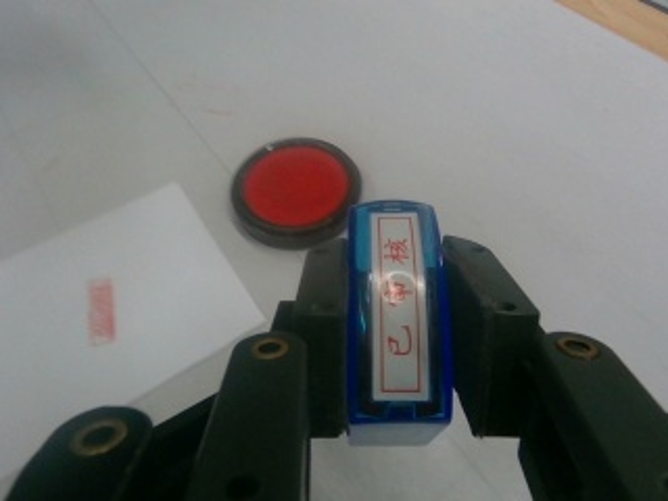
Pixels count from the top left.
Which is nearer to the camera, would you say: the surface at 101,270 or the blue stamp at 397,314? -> the blue stamp at 397,314
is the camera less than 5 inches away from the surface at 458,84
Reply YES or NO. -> NO
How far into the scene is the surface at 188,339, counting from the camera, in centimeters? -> 20.9 centimeters
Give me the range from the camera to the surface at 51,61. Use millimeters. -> 328 millimeters
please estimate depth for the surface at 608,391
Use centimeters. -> 5.9 centimeters
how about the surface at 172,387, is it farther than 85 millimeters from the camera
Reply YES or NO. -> YES
